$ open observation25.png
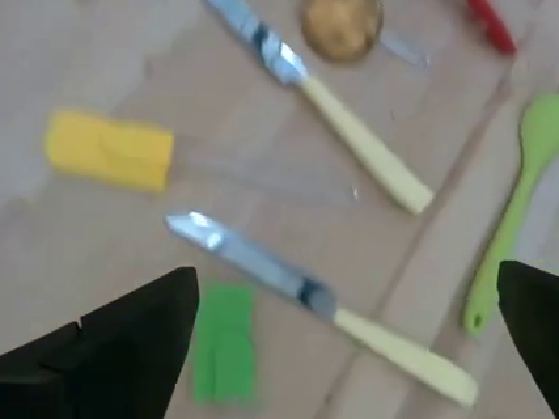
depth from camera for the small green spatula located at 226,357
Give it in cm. 22.2
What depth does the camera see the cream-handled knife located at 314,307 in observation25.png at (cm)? 23.8
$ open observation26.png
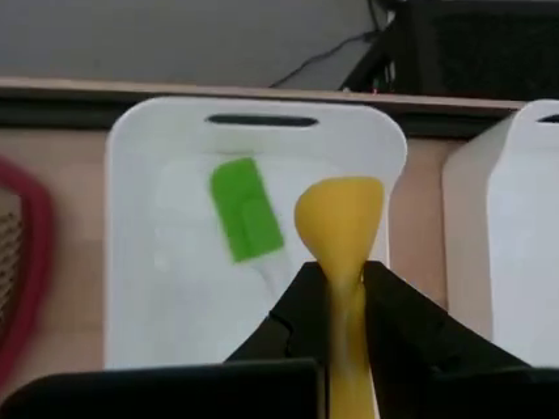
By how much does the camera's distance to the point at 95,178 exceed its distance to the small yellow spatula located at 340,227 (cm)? 15.7
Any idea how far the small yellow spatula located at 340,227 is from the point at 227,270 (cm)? 17.1
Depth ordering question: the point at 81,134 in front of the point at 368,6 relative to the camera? yes
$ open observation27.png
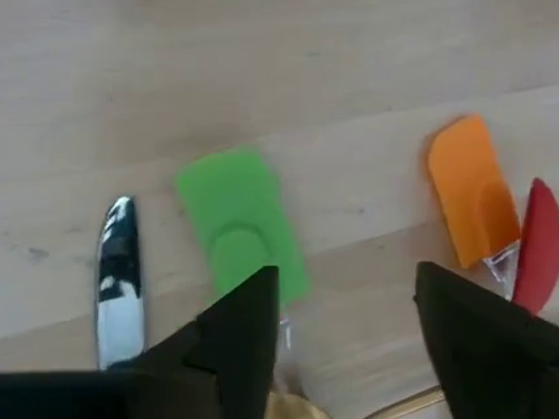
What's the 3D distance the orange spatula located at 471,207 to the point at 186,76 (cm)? 12.1
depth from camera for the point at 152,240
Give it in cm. 14.4
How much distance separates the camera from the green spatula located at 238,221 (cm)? 14.6
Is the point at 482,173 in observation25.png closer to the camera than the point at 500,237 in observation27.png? no
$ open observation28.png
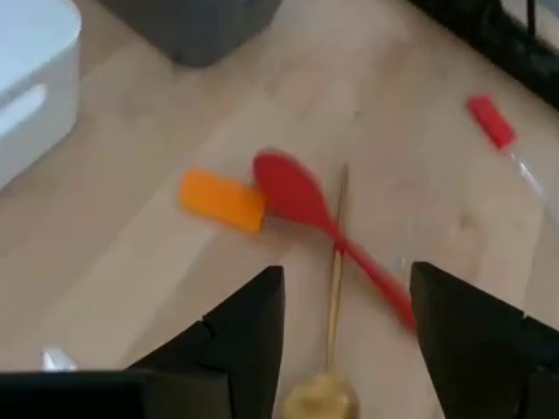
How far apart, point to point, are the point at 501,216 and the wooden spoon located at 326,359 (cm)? 21.2
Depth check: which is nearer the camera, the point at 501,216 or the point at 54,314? point at 54,314
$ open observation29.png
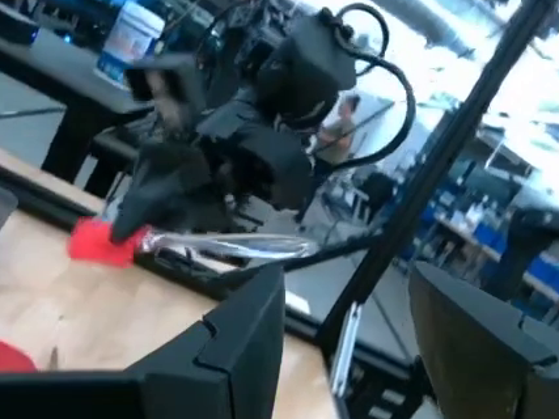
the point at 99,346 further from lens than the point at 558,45 no
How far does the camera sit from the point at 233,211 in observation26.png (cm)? 25.5
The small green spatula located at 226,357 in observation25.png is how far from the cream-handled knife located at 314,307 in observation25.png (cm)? 5.5
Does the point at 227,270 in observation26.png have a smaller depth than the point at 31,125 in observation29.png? yes
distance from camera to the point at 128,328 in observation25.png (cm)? 7.7
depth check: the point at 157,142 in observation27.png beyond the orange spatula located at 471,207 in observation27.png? no
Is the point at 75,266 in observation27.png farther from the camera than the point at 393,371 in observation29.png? no
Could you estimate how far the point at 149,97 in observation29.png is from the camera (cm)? 29.9
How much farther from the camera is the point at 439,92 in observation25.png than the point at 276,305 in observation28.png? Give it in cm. 19.6
